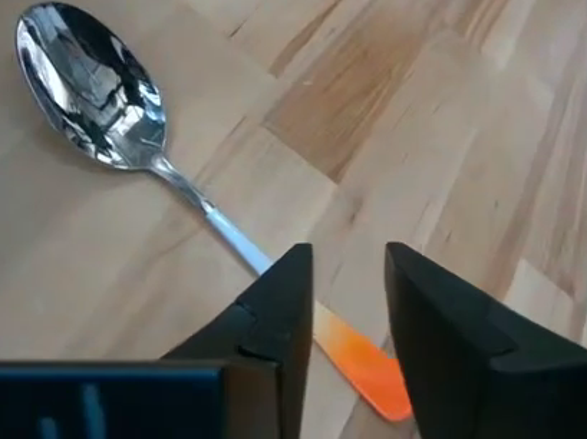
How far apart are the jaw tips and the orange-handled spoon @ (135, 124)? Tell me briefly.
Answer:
About 0.080 metres.
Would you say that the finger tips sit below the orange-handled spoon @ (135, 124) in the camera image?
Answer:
Yes.
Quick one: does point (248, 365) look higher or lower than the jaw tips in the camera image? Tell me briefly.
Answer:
Point (248, 365) is lower in the camera image.
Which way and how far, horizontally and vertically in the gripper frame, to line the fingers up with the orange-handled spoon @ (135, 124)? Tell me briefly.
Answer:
Move 0.063 metres left and 0.025 metres up.
